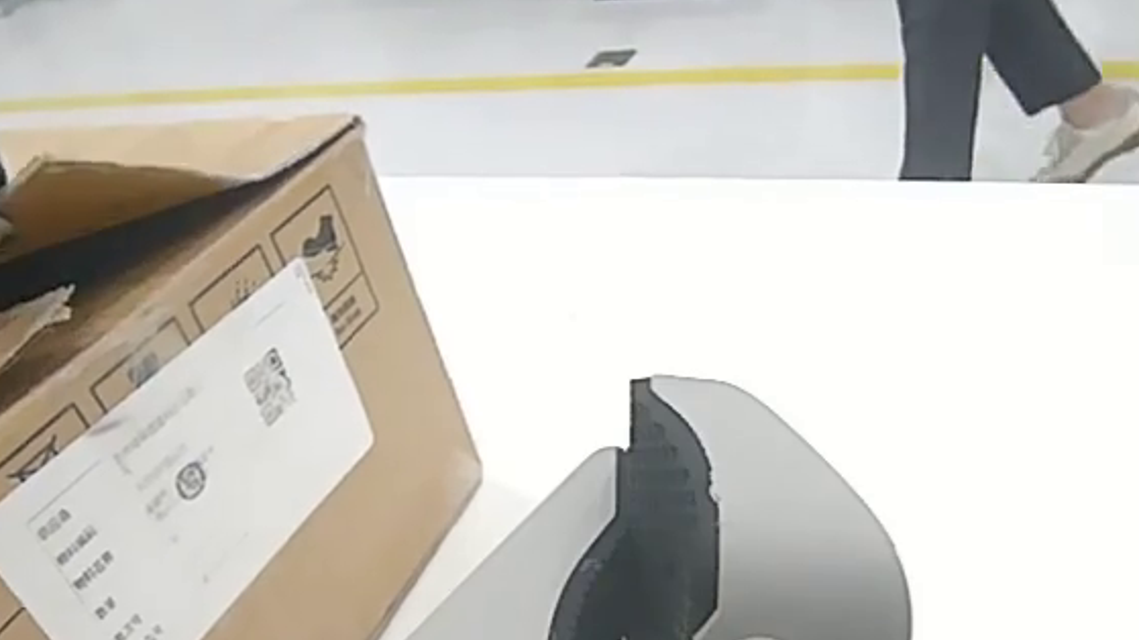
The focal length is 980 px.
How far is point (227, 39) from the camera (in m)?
3.157
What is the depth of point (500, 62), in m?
2.591
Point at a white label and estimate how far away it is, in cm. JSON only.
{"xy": [157, 518], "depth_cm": 27.2}
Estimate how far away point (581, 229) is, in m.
0.587
